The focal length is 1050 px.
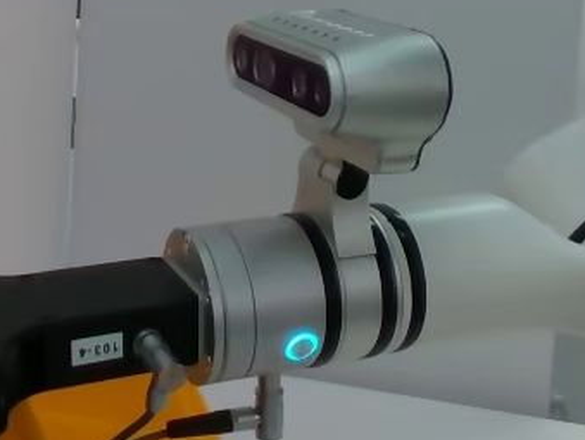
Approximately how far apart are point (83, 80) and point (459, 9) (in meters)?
0.32

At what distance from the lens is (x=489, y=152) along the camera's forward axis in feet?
2.67

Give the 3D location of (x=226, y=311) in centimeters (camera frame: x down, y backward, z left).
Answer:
(3.2, -36.9, 2.3)

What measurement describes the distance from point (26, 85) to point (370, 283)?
1.630 feet

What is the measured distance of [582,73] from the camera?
2499mm

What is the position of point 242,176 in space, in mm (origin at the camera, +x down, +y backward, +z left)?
(-35, -856, 41)

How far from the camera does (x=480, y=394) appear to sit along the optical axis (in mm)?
835

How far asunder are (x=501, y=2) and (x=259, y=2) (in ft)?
0.61

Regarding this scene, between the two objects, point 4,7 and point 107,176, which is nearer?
point 4,7

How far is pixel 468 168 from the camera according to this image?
817 mm

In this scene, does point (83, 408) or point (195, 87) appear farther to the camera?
point (195, 87)

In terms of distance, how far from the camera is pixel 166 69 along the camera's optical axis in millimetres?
859

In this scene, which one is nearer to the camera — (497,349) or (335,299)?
(335,299)

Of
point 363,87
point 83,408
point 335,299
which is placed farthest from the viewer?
point 83,408

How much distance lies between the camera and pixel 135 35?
0.86 m

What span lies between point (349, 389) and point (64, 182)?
294 mm

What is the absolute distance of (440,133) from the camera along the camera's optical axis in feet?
2.68

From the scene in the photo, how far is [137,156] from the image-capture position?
875 mm

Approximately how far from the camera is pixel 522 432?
30.07 inches

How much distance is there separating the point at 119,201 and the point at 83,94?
97mm

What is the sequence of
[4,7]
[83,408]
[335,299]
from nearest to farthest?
[335,299] < [83,408] < [4,7]

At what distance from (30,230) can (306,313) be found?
20.02 inches

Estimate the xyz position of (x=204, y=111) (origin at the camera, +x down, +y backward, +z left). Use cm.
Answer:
(-8.9, -85.6, 7.2)
